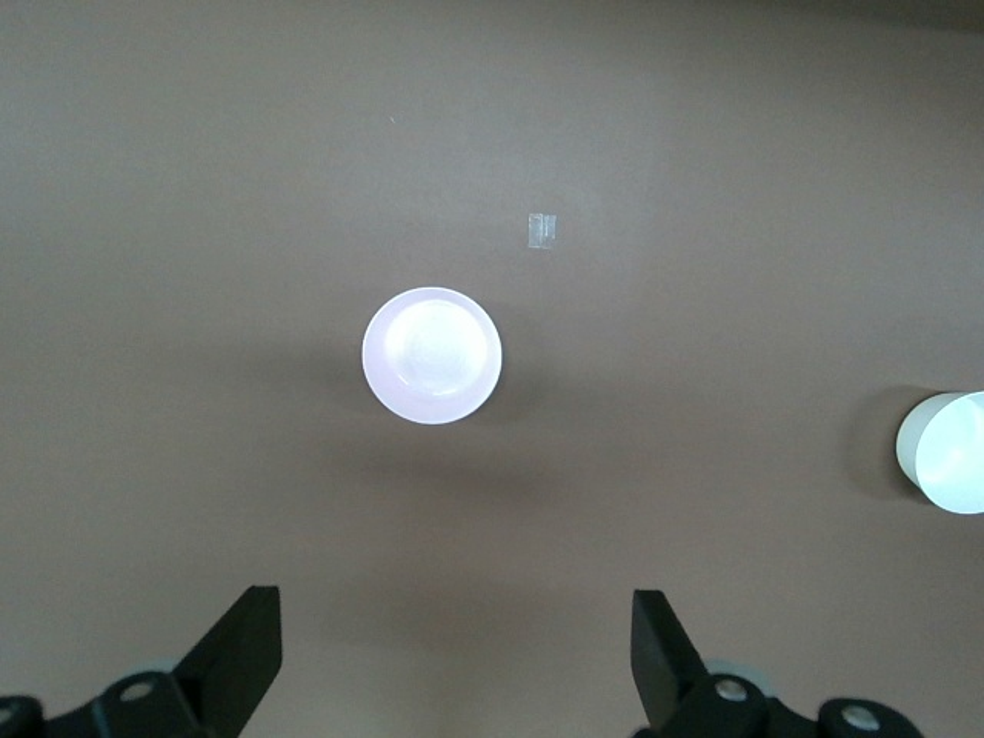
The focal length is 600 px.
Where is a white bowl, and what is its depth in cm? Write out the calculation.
Position in the image: (947, 449)
Opposite edges: (939, 394), (939, 506)
Apparent size = 506 - 394 = 112 px
Physical size ~ 10.7 cm
Distance = focal length * physical size / apparent size = 600 * 10.7 / 112 = 57.3 cm
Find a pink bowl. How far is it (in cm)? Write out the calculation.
Position in the image: (431, 354)
Opposite edges: (362, 355), (501, 355)
Apparent size = 501 - 362 = 139 px
Physical size ~ 13.0 cm
Distance = focal length * physical size / apparent size = 600 * 13.0 / 139 = 56.1 cm
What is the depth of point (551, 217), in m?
0.551
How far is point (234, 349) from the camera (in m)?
0.567
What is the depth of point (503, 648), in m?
0.631
